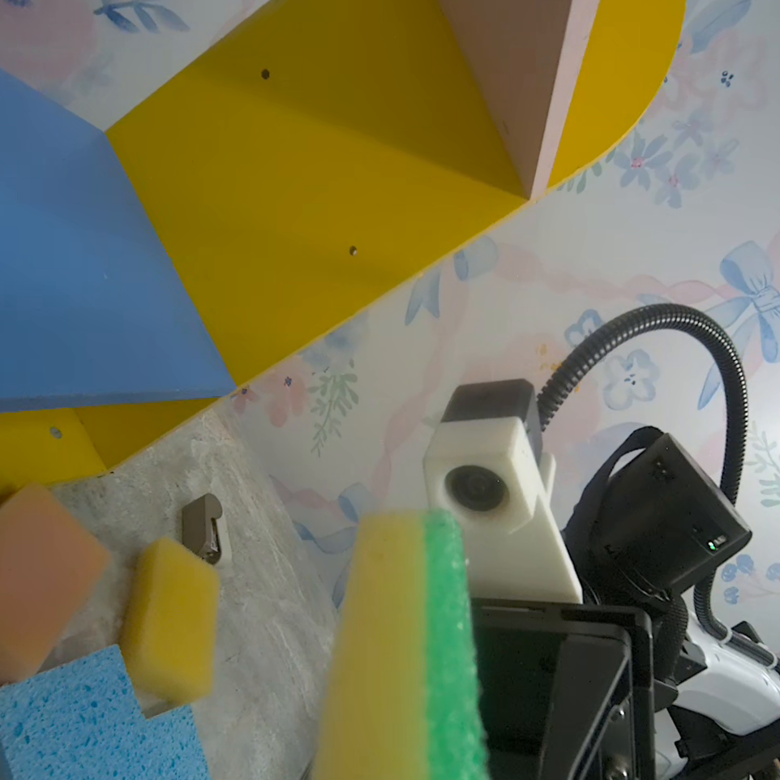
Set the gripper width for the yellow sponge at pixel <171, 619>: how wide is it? 0.071 m
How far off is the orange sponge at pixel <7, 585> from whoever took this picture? 0.309 m
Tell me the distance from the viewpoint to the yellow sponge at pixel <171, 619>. 0.416 m
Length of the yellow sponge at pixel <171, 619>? 0.121 m
